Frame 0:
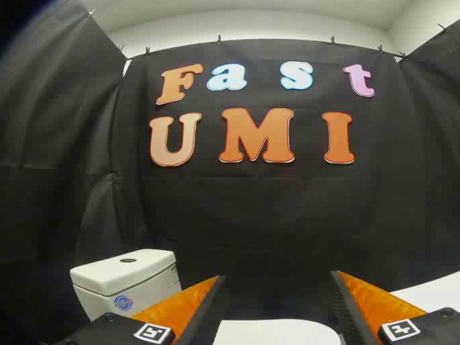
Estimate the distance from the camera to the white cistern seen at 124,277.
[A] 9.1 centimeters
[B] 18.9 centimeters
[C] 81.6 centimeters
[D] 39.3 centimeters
[D]
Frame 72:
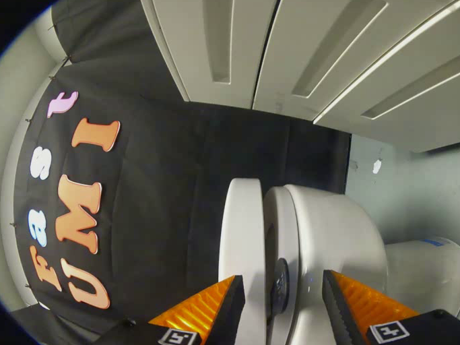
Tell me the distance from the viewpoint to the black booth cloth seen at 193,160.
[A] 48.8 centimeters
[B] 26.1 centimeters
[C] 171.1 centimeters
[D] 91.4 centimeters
[D]
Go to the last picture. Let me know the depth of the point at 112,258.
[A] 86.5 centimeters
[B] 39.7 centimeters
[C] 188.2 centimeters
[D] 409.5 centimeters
[A]
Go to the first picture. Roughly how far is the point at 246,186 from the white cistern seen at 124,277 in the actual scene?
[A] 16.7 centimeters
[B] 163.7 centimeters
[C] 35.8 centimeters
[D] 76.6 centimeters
[D]
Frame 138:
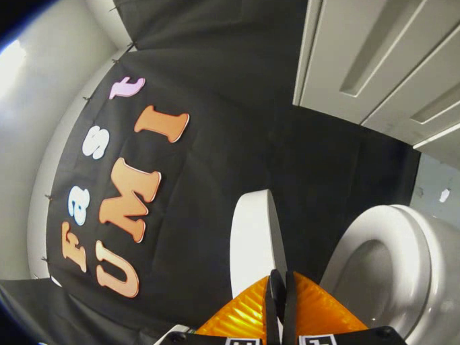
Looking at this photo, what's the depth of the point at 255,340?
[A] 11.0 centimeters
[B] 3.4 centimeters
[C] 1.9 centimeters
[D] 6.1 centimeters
[D]
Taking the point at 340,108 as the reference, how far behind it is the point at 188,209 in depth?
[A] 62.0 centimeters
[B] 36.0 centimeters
[A]
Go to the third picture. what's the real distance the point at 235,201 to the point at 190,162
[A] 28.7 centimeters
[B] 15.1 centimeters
[A]
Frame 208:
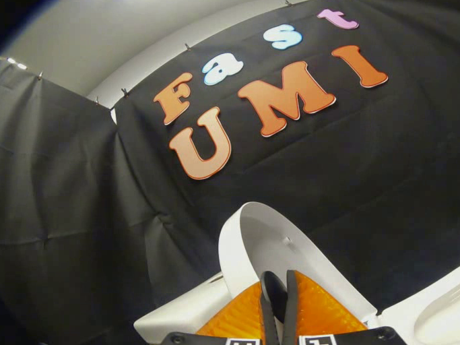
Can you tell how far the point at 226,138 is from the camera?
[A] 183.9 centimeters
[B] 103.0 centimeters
[B]
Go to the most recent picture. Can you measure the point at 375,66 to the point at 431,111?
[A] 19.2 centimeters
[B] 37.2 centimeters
[B]
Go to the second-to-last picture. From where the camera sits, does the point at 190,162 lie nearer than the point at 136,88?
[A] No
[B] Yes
[B]
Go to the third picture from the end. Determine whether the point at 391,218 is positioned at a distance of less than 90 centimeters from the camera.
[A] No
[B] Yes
[B]
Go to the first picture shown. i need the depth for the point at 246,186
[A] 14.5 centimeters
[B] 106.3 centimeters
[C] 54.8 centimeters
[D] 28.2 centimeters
[B]
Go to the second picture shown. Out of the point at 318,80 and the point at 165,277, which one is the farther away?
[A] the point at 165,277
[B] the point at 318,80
[A]
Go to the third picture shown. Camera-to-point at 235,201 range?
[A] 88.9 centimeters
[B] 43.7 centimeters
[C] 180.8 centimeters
[A]
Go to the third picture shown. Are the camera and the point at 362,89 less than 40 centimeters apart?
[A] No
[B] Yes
[B]
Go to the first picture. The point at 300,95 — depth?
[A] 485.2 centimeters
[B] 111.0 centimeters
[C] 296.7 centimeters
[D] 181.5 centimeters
[B]
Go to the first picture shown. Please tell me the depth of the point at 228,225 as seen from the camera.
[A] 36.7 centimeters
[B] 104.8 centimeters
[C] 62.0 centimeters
[B]
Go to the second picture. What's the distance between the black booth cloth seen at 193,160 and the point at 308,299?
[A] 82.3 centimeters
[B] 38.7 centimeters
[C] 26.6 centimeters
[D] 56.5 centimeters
[A]
